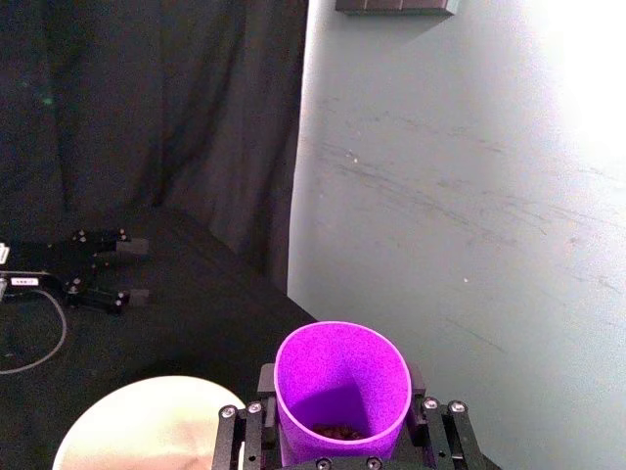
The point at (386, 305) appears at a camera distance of 855 mm.
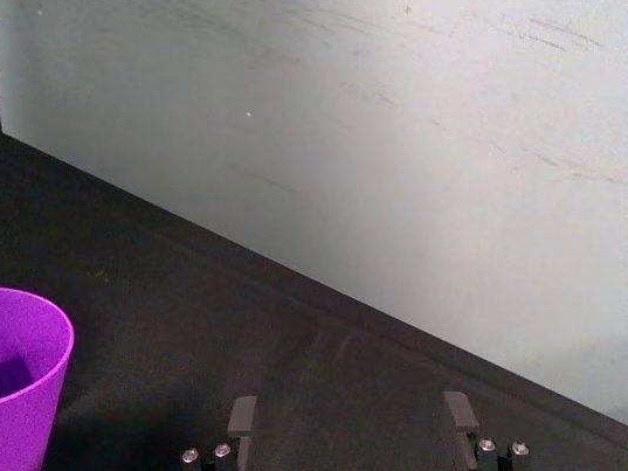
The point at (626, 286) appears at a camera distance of 621 mm.
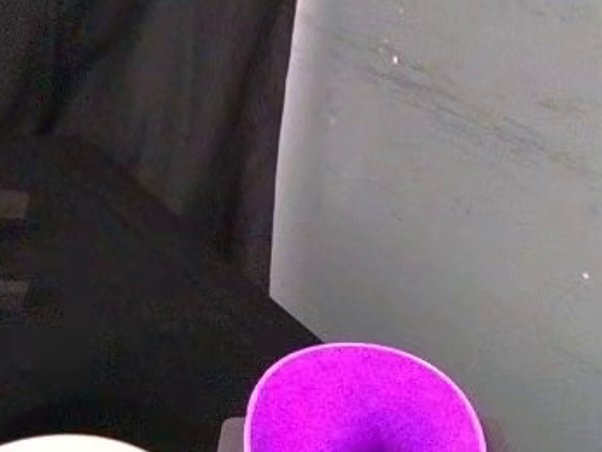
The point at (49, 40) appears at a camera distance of 847 mm.
